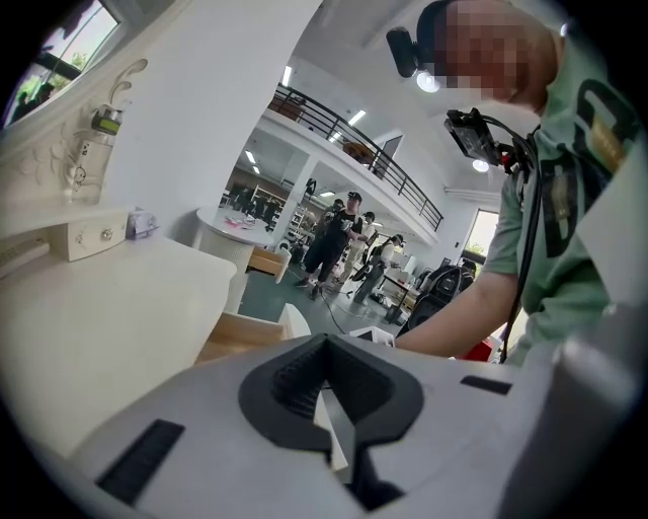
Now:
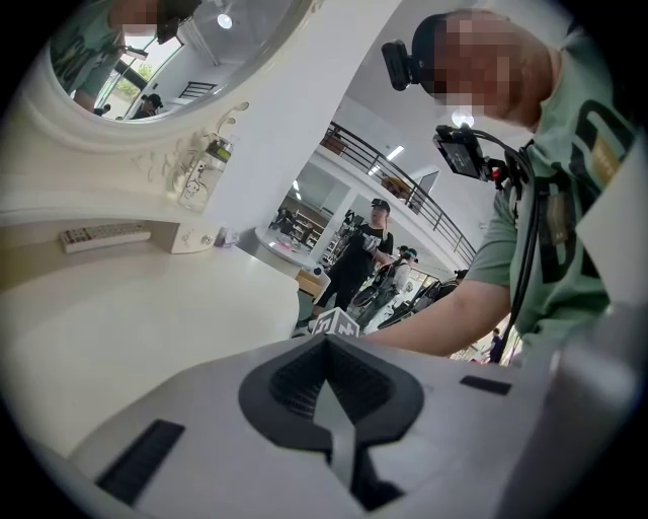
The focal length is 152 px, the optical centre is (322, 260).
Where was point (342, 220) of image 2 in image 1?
[304, 190]
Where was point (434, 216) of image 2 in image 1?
[399, 180]
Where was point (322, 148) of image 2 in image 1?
[276, 114]
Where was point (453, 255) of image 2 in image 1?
[419, 219]
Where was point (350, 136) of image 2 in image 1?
[308, 101]
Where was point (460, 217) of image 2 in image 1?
[425, 181]
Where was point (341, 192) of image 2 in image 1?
[300, 160]
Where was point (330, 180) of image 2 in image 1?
[288, 149]
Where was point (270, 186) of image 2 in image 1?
[207, 157]
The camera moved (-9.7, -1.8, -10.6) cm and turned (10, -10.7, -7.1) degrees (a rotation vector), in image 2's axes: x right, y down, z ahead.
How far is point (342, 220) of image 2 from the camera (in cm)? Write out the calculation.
Same point in image 1: (304, 190)
Lens distortion: small
Corrected for the turn = (304, 190) rotated by (-10, 10.7, 7.1) degrees = (339, 220)
Parallax in x = 339 - 342 = -3 px, too small to triangulate
Depth: about 366.0 cm
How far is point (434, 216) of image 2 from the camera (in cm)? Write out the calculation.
Same point in image 1: (399, 180)
Lens distortion: too large to triangulate
Depth: about 411.0 cm
